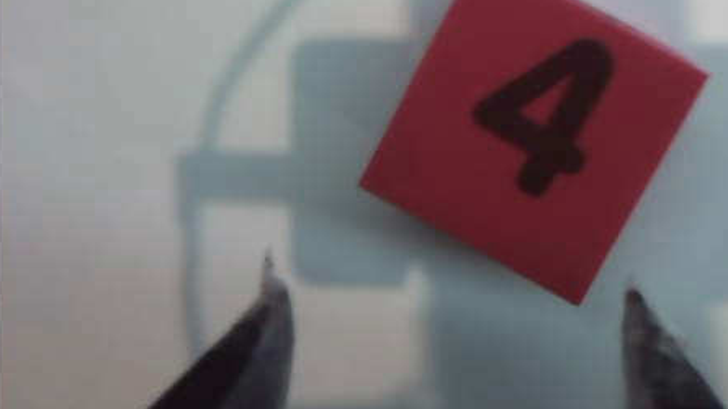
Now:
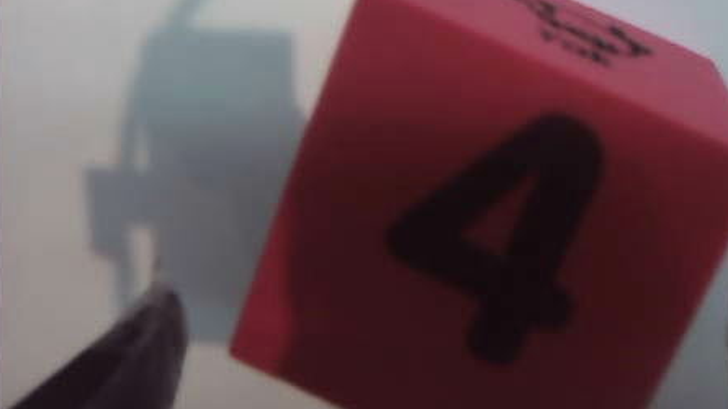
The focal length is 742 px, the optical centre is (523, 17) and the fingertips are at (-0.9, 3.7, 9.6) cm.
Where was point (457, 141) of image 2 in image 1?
[524, 53]
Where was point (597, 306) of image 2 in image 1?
[600, 160]
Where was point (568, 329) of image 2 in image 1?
[580, 174]
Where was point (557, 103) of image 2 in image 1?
[588, 33]
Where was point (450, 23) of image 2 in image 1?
out of view
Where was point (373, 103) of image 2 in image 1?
[475, 28]
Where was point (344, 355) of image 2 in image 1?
[437, 189]
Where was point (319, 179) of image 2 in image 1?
[434, 74]
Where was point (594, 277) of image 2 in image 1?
[600, 142]
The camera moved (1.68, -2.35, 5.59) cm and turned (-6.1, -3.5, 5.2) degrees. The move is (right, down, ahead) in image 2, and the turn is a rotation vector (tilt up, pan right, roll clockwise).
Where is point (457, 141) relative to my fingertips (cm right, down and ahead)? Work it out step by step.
Same point in image 1: (524, 53)
Lens distortion: small
Corrected for the turn = (524, 53) rotated by (6.1, 3.5, -5.2) degrees = (569, -28)
Shift in y = -28 - 141 = -169 px
Pixels from centre = -28 - 17 = -45 px
Depth = (focal length · move down - pixels from centre · move ahead) / shift = (742 · (-2.35) - (-45) · 5.59) / (-169) = (-1743.7 - (-251.55)) / (-169) = -1492.15 / (-169) = 8.8 cm
Right of the camera = (x - centre x) · depth / focal length = (457 - 523) · 8.8 / 742 = -0.8 cm
Down from the camera = (y - centre y) · depth / focal length = (141 - 17) · 8.8 / 742 = 1.5 cm
Offset = (right, down, depth) - fingertips = (-0.8, 1.5, 8.8) - (-0.9, 3.7, 9.6) = (0.1, -2.2, -0.8) cm
Between the fingers? no
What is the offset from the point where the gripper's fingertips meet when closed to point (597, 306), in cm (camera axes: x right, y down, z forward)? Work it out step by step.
Same point in image 1: (600, 160)
Lens distortion: small
Corrected for the turn = (600, 160) rotated by (6.1, 3.5, -5.2) degrees = (654, 71)
Shift in y = 71 - 306 = -235 px
Pixels from centre = 71 - 17 = 54 px
Depth = (focal length · move down - pixels from centre · move ahead) / shift = (742 · (-2.35) - 54 · 5.59) / (-235) = (-1743.7 - 301.86) / (-235) = -2045.56 / (-235) = 8.7 cm
Right of the camera = (x - centre x) · depth / focal length = (597 - 523) · 8.7 / 742 = 0.9 cm
Down from the camera = (y - centre y) · depth / focal length = (306 - 17) · 8.7 / 742 = 3.4 cm
Offset = (right, down, depth) - fingertips = (0.9, 3.4, 8.7) - (-0.9, 3.7, 9.6) = (1.8, -0.3, -0.9) cm
Between the fingers? yes
